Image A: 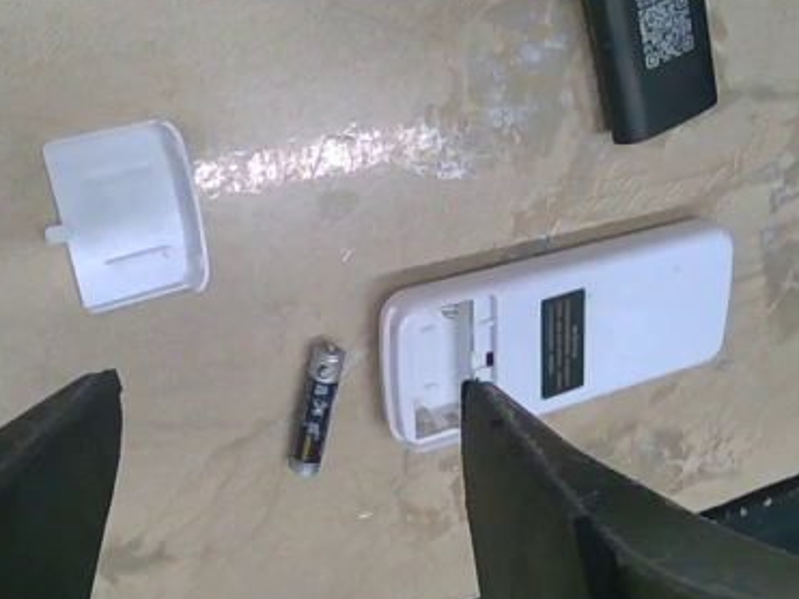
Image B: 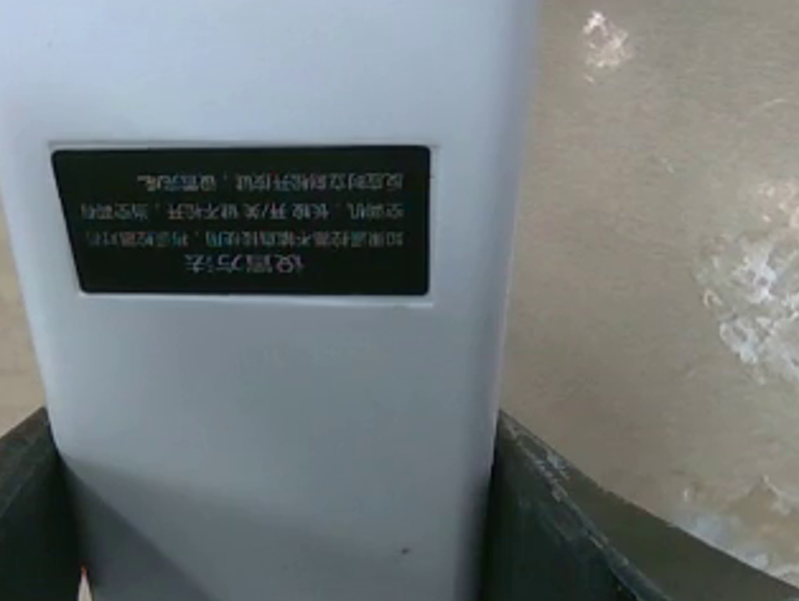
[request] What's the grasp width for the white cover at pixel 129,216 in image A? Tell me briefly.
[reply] Just about 4.1 cm.
